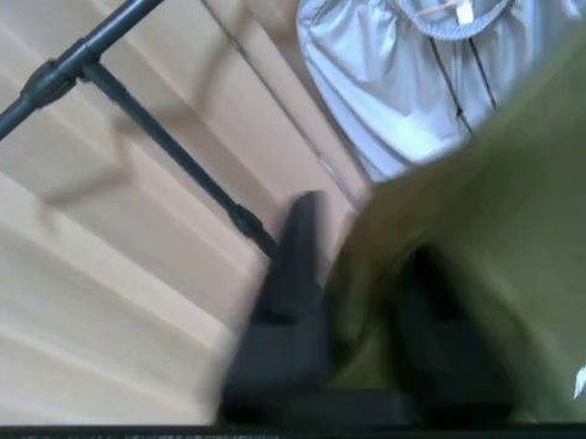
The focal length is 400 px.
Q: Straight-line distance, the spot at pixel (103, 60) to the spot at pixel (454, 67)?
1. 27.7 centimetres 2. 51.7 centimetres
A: 2. 51.7 centimetres
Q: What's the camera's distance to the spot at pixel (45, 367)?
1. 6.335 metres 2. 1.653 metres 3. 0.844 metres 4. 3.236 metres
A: 3. 0.844 metres
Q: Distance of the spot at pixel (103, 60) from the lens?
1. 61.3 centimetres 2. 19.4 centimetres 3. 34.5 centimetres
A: 1. 61.3 centimetres
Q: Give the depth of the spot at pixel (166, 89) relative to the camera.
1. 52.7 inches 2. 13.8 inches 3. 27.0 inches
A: 3. 27.0 inches
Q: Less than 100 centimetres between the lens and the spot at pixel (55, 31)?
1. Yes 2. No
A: 1. Yes
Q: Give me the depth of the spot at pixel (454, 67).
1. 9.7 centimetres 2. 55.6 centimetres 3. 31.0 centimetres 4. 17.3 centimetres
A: 2. 55.6 centimetres
